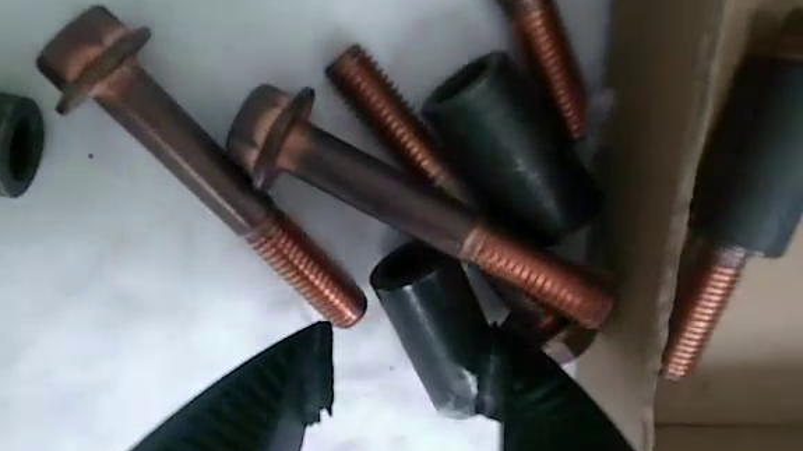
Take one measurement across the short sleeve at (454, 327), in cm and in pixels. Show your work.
Real size ≈ 2.0 cm
Endpoints: (407, 352), (483, 313)
Size in pixels = √((483 − 407)² + (352 − 313)²) = 85 px
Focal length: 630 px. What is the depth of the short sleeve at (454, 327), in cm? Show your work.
Distance = focal length × real size / size in pixels = 630 × 2.0 / 85 = 14.8 cm
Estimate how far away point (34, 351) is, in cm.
15.2
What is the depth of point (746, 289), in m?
0.158
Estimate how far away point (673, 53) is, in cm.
11.2
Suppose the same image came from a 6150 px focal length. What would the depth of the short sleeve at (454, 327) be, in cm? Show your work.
Distance = focal length × real size / size in pixels = 6150 × 2.0 / 85 = 144.7 cm
